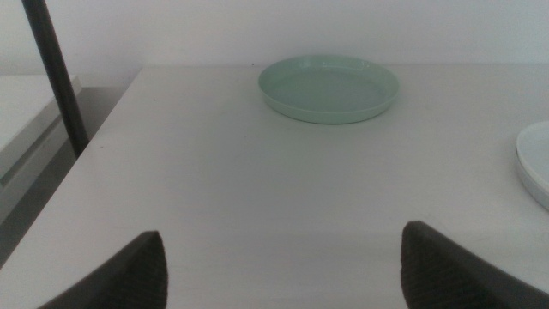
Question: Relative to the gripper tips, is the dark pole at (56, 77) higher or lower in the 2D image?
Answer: Higher

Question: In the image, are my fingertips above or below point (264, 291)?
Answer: Above

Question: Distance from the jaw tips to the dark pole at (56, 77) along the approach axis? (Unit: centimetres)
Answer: About 29.8 centimetres

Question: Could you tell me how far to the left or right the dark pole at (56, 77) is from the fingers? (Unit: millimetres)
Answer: 223 millimetres left

